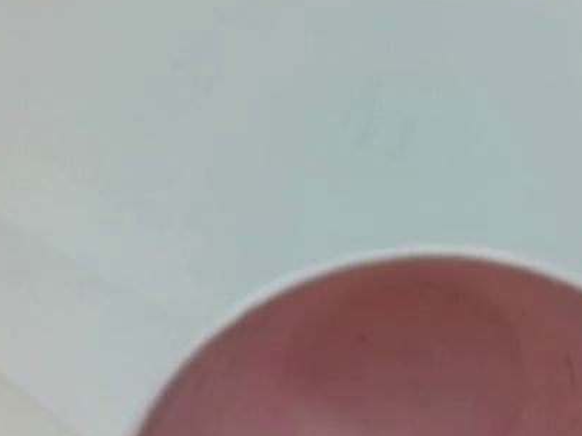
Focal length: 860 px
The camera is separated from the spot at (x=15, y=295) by 0.901m.
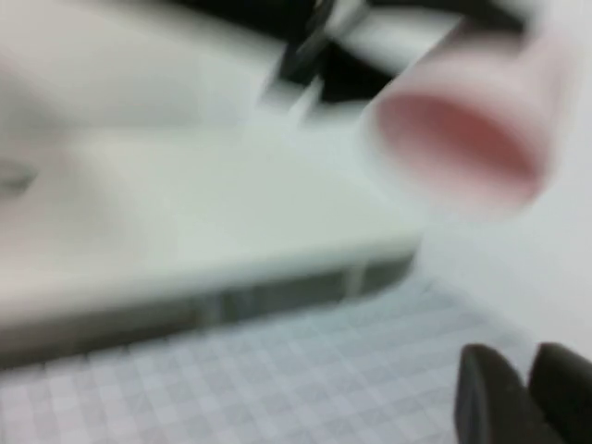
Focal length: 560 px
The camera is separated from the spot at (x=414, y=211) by 0.791m.
